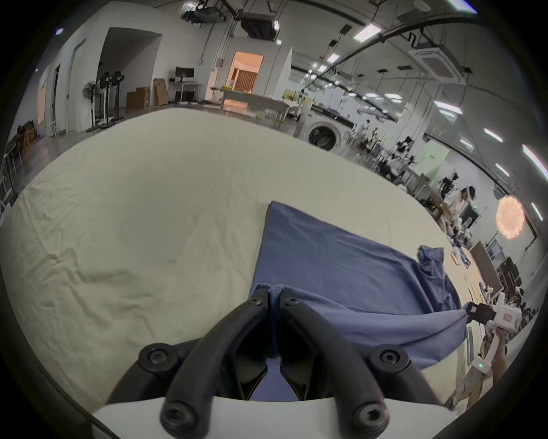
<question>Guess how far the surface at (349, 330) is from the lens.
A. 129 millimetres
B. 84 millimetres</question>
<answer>A</answer>
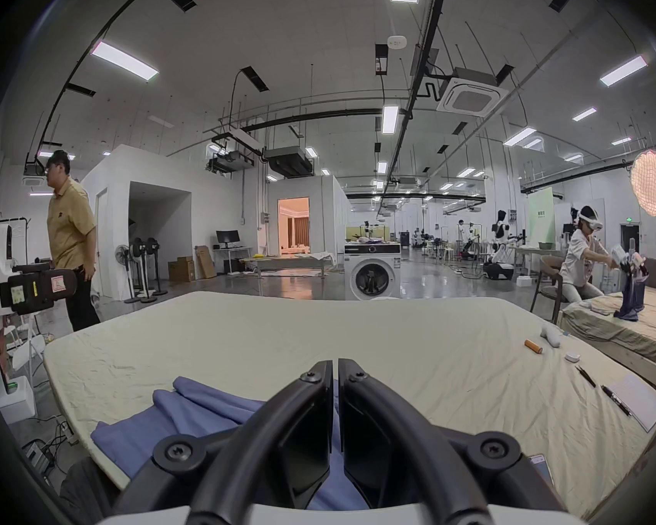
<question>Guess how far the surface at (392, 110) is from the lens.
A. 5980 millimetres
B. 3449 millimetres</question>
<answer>B</answer>
